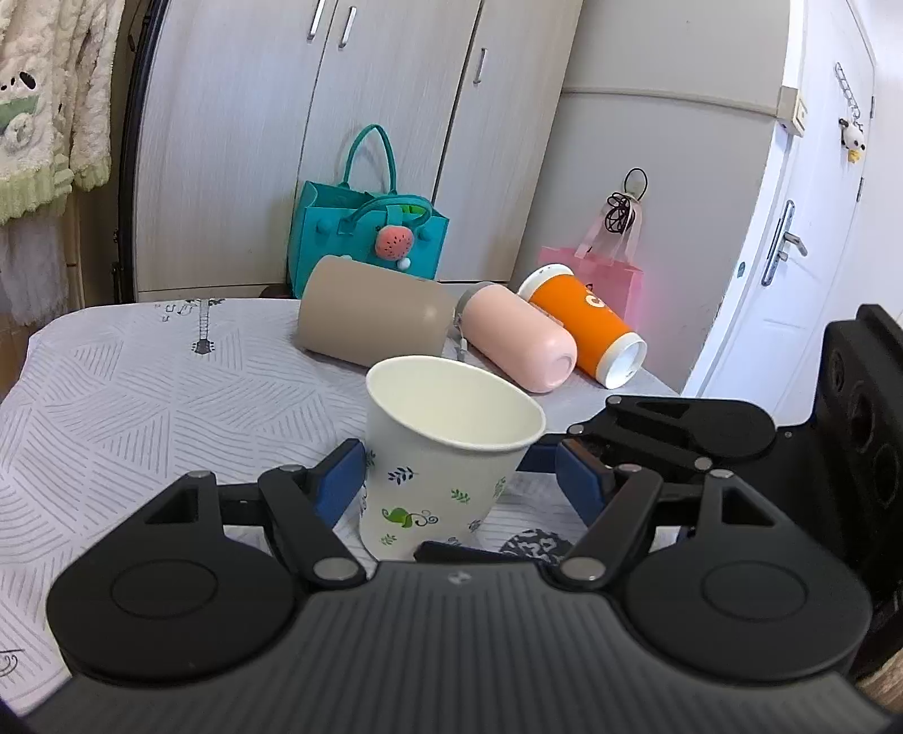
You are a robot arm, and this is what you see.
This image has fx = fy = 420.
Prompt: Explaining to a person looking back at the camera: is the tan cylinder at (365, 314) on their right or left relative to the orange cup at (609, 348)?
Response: right

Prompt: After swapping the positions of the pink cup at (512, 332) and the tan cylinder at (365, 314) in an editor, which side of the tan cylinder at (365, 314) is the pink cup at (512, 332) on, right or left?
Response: left

